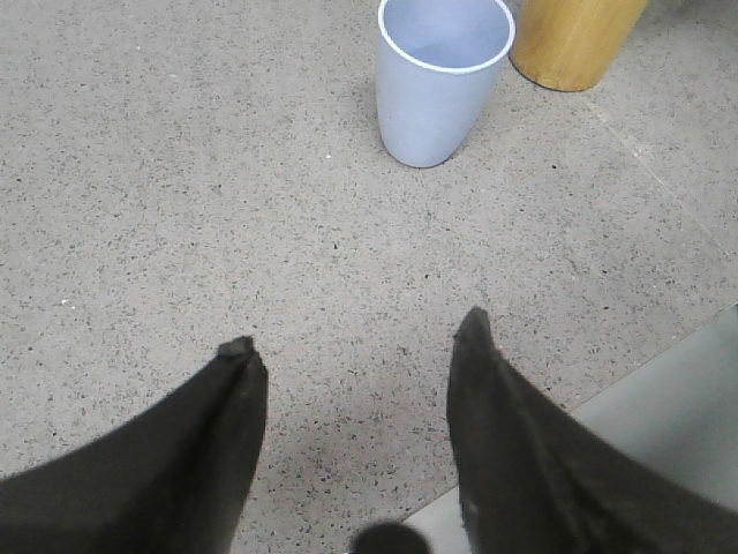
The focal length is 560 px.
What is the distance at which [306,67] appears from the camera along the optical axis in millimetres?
443

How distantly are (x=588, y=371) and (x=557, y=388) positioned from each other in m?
0.024

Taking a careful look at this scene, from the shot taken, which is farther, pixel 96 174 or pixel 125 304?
pixel 96 174

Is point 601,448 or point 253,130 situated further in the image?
point 253,130

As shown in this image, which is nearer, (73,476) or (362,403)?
(73,476)

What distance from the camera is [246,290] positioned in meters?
0.350

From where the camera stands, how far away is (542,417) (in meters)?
0.088

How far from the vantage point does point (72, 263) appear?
35.1 centimetres

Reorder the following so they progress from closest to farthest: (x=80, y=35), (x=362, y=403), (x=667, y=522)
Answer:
(x=667, y=522), (x=362, y=403), (x=80, y=35)

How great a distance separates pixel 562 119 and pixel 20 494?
0.435 meters

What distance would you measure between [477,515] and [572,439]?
3.0 centimetres

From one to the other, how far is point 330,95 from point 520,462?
1.248 feet

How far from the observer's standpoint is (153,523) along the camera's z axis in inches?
2.67

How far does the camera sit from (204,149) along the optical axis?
0.399 metres

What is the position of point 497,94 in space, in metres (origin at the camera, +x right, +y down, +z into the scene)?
(0.100, -0.123, 0.443)

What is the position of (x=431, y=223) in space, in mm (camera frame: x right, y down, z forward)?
(42, -19, 383)

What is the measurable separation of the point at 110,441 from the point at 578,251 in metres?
0.351

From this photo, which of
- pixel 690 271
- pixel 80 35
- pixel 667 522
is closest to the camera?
pixel 667 522

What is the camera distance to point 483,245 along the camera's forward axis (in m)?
0.377

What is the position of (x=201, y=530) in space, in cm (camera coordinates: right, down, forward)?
(-2.5, 4.1, 8.4)

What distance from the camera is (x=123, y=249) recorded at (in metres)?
0.358

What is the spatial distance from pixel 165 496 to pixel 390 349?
272mm

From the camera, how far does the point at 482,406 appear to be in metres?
0.105
